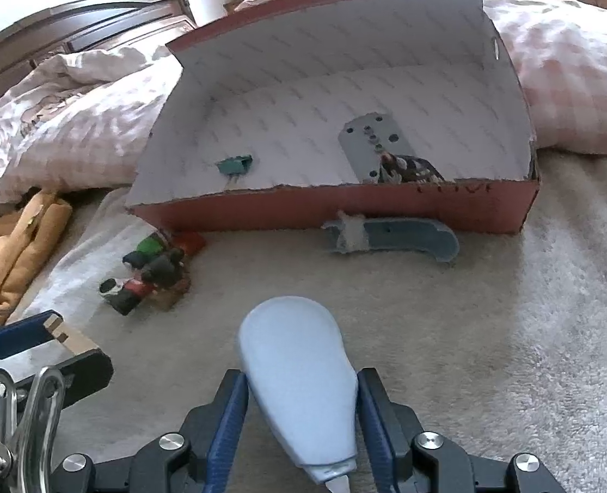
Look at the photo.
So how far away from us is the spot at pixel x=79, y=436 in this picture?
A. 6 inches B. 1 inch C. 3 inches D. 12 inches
A
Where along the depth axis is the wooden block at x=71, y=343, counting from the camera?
5 inches
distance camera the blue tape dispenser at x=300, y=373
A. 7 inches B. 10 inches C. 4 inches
C
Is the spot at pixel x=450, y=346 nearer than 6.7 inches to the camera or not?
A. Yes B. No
A
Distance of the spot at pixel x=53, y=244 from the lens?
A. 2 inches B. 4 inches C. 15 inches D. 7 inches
C
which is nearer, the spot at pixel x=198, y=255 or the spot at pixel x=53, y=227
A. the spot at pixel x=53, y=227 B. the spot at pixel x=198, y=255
B
